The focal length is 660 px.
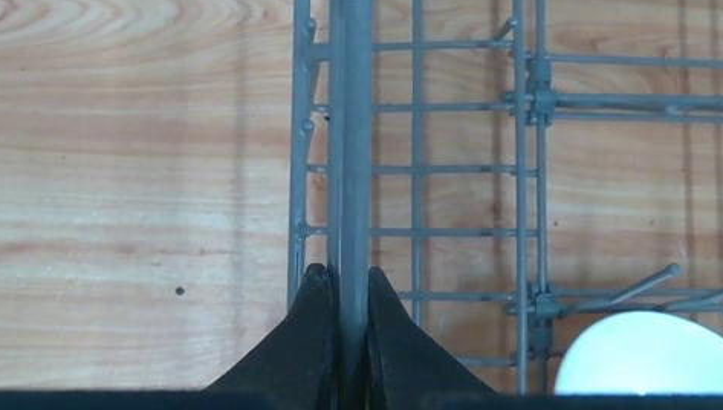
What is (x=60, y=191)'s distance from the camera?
333 millimetres

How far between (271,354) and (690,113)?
13.45 inches

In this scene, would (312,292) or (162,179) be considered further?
(162,179)

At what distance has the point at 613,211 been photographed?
0.36m

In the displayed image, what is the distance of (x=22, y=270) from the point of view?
32.8 centimetres

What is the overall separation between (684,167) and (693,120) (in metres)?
0.03

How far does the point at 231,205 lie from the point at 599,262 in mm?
198

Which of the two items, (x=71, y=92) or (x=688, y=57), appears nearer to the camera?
(x=71, y=92)

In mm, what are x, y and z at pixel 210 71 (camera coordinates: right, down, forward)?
(-79, -70, 343)

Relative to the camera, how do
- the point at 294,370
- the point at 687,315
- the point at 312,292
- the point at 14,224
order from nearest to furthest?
the point at 294,370
the point at 312,292
the point at 14,224
the point at 687,315

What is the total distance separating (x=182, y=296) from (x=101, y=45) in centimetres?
13.6

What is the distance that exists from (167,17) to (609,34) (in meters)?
0.24

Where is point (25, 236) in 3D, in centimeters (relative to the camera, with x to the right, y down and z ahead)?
(-16.9, 1.6, 33.0)

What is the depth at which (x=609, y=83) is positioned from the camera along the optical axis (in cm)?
36.2

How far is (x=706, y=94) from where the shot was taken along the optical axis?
36.7cm

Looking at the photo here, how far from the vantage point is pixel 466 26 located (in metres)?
0.36

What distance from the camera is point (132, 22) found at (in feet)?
1.12

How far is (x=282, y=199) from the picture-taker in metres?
0.34

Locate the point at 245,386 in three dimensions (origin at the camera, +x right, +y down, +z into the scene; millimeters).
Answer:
(-14, 22, 81)

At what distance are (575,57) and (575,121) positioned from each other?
35mm

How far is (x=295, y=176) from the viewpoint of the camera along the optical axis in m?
0.34

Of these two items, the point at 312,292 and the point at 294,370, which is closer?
the point at 294,370

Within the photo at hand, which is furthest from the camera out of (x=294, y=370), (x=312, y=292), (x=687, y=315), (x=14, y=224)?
(x=687, y=315)
